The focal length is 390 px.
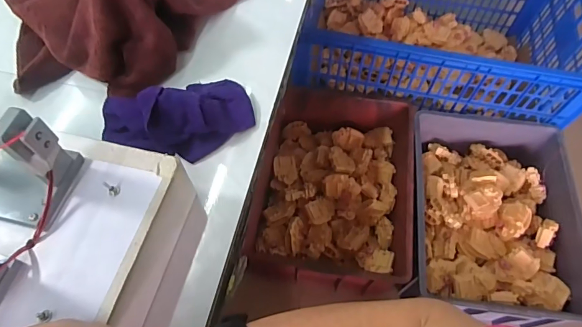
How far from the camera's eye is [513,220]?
99.1 centimetres

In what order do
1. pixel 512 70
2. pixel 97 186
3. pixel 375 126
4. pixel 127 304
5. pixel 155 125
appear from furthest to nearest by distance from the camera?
1. pixel 375 126
2. pixel 512 70
3. pixel 155 125
4. pixel 97 186
5. pixel 127 304

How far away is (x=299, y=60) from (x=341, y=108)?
7.33 inches

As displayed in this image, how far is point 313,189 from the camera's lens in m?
1.08

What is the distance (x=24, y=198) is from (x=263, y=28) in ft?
1.11

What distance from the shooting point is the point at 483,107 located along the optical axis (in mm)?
1117

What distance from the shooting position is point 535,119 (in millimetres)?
1107

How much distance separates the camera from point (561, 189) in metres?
1.02

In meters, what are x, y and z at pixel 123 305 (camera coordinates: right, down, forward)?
(-0.128, 0.108, 0.297)

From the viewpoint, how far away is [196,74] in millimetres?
480

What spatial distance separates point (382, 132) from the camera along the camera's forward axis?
1.20 m

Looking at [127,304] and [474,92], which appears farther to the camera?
[474,92]

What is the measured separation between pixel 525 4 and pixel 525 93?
59.3 centimetres

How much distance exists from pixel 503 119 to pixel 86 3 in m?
1.10

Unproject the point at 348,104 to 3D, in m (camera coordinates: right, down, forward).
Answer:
(0.169, -0.174, 1.141)

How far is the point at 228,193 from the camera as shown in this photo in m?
0.40

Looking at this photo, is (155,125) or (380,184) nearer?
(155,125)

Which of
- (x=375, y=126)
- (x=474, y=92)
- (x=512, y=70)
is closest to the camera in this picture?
(x=512, y=70)

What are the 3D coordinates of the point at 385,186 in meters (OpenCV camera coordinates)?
(0.269, 0.064, 1.104)

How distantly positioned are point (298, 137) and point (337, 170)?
234 mm

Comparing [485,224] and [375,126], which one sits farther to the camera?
[375,126]

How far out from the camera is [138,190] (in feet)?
1.08

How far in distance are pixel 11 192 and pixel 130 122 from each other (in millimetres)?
128
